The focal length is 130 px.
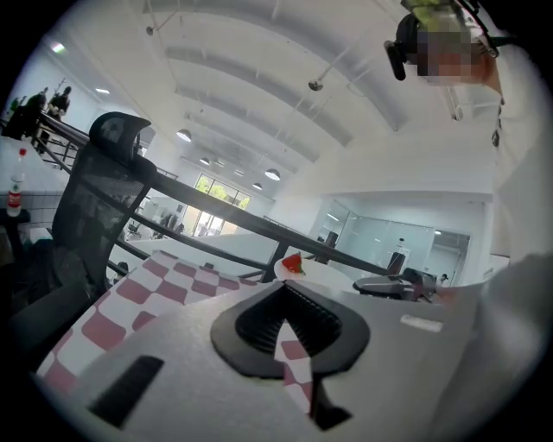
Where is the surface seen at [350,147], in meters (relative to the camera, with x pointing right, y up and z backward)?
(1.961, 2.053, -3.144)

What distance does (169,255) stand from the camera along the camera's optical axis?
459 mm

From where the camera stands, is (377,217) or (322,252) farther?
(377,217)

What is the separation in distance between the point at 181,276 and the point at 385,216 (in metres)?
4.888

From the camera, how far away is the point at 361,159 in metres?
2.661

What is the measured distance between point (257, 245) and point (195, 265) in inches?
68.10

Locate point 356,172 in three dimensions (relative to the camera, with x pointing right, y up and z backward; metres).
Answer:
(1.771, 1.120, -2.709)

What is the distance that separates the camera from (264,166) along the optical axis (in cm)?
611.4

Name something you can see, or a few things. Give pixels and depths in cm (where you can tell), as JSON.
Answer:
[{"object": "black metal railing", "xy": [217, 206], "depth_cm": 57.4}, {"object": "white arched ceiling", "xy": [260, 78]}]

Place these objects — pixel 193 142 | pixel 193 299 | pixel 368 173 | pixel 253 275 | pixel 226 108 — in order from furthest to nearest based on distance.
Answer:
pixel 193 142, pixel 226 108, pixel 368 173, pixel 253 275, pixel 193 299

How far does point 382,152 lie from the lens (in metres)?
2.172

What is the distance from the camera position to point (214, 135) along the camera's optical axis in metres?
4.678

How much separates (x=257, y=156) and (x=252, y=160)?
48.8 cm

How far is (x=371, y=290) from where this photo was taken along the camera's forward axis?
0.179m

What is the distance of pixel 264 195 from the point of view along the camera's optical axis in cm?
650.9

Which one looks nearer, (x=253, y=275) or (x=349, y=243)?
(x=253, y=275)

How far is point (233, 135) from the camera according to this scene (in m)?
4.603

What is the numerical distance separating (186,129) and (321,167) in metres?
4.527
